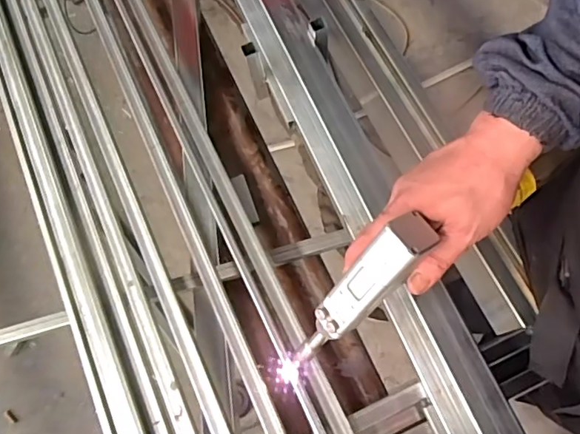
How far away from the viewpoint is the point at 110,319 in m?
0.591

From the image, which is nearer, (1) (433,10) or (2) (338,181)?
(2) (338,181)

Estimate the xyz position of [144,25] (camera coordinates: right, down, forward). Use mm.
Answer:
(-216, -286, 743)

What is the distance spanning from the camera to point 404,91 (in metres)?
0.694

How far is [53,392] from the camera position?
1332 mm

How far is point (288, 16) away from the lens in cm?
63.9

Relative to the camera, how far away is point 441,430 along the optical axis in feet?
1.696

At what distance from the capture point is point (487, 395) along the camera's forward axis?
0.485 meters

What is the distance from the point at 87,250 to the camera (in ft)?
2.046

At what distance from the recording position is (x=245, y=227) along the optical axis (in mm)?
620

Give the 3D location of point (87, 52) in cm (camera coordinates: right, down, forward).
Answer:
(-65.3, -53.0, 161.4)

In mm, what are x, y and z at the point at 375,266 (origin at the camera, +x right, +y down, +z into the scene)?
(65, 38, 386)

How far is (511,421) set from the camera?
484 millimetres

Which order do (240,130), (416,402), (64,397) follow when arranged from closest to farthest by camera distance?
1. (416,402)
2. (240,130)
3. (64,397)

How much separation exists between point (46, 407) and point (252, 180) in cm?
96.8

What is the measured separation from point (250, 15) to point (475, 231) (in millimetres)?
466

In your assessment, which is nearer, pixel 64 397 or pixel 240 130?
pixel 240 130

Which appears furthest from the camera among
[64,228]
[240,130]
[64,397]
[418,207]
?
[64,397]

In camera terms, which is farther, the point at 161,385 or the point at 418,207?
the point at 161,385

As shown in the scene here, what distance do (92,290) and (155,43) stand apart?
365 millimetres

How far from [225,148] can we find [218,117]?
60mm

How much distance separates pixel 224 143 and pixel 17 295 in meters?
0.933

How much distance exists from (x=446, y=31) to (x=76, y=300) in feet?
4.606
